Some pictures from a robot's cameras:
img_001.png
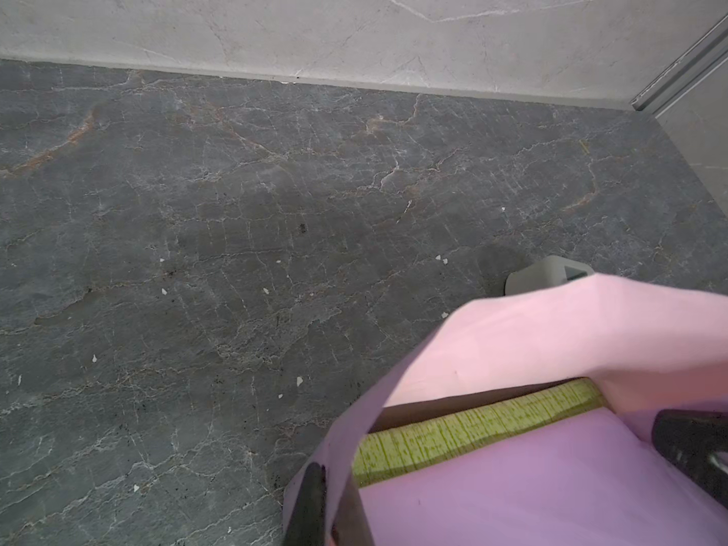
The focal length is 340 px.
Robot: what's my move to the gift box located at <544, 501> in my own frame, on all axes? 7.0 cm right, 1.8 cm down, 0.8 cm forward.
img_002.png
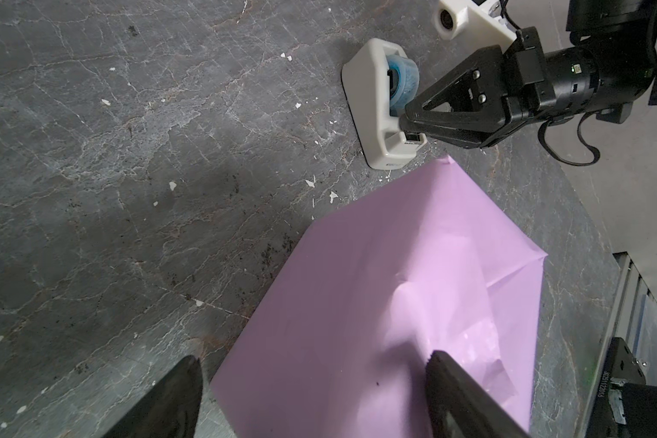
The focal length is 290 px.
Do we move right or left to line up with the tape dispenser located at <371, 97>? Right.
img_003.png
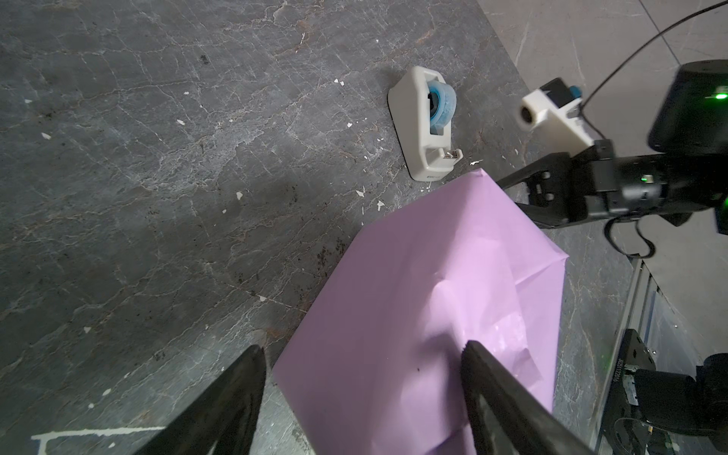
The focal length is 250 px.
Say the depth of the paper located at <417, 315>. 9.1 cm.
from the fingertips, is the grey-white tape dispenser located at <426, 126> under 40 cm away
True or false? True.
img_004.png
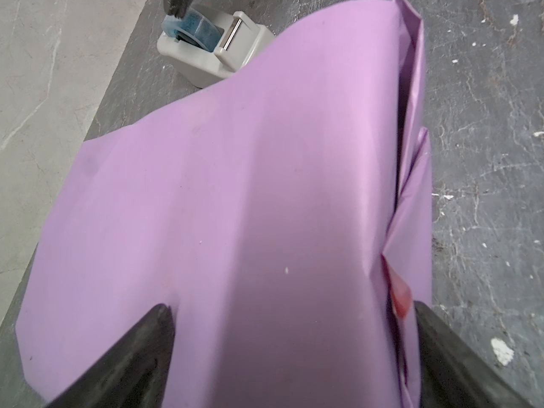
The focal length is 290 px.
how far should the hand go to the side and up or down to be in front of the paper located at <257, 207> 0.9 cm left, 3.5 cm up.
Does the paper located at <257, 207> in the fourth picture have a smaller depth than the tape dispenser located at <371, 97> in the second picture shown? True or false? True.
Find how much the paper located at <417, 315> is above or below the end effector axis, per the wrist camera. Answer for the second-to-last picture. 1.7 cm up.
